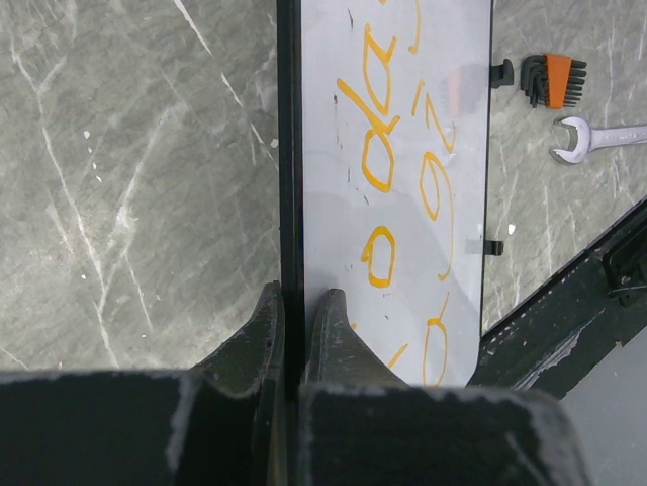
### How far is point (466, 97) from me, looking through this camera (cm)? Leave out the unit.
29.1

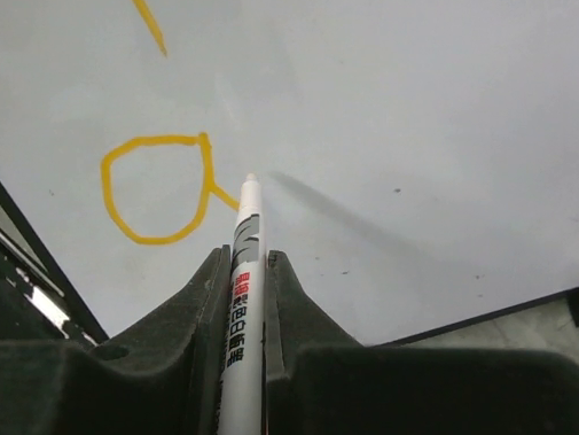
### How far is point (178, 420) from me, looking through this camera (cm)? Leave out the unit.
6.1

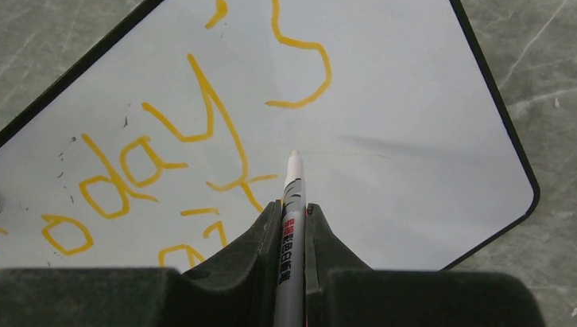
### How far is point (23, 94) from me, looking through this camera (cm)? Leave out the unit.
49.0

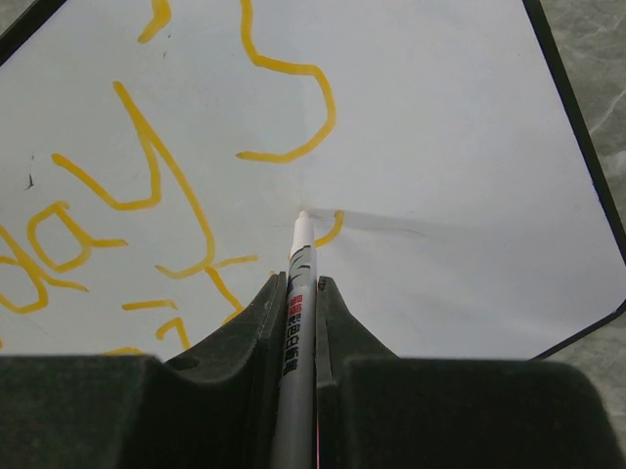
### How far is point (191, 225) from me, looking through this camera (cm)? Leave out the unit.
20.5

